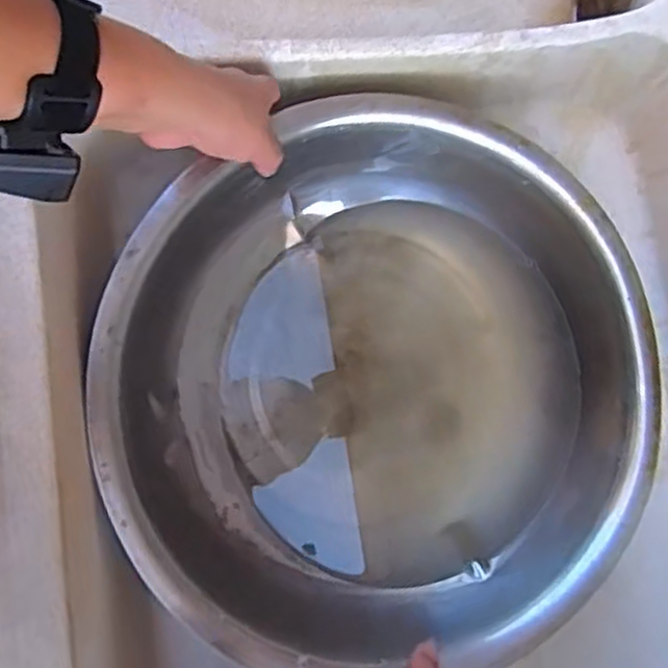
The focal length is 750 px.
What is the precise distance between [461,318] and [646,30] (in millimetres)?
275

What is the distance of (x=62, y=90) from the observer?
1.084 ft

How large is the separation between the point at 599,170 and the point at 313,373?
315mm

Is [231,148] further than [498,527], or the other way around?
[498,527]

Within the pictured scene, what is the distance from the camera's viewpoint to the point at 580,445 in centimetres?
62.9

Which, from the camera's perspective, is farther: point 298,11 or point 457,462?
point 457,462

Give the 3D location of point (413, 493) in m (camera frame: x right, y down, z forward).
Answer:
(0.068, 0.132, 0.654)

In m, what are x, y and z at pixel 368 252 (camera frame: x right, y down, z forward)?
(0.031, -0.074, 0.655)

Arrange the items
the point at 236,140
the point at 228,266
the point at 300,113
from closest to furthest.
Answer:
the point at 236,140 → the point at 300,113 → the point at 228,266

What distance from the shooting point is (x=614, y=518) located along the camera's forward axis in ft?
1.858

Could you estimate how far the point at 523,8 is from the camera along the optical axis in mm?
610

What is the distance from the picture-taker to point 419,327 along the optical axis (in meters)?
0.667

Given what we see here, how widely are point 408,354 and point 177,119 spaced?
13.24 inches

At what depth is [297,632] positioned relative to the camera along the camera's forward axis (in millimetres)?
551

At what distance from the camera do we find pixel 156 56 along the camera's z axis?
36.8cm

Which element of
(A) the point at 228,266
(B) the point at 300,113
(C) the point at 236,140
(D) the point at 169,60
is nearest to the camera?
(D) the point at 169,60

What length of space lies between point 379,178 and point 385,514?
0.281 metres

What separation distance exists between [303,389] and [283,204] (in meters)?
0.160

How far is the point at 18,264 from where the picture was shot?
0.441 metres

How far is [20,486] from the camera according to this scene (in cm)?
43.3

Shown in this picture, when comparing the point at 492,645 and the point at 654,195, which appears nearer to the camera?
the point at 492,645

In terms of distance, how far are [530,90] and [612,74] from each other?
6.9cm

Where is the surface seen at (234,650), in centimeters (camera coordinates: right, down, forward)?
(-6.6, 20.8, 52.7)
